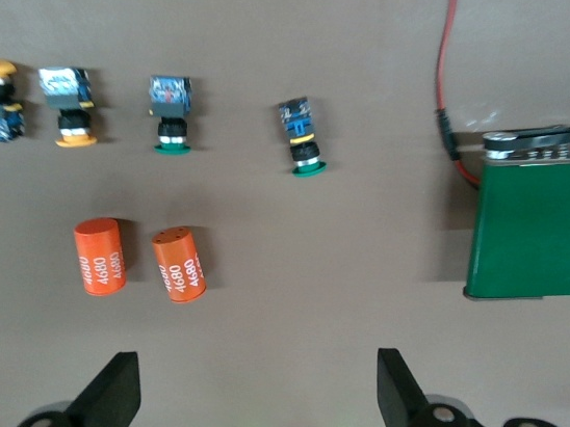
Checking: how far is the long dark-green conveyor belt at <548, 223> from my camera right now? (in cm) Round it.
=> Approximately 40 cm.
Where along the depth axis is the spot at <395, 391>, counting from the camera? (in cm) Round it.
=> Estimated at 12 cm.
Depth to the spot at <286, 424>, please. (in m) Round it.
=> I'd say 0.61 m.
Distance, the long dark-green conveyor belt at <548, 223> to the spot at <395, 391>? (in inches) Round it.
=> Just about 14 in.
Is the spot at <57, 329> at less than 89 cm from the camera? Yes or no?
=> yes
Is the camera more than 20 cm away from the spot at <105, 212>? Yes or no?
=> yes
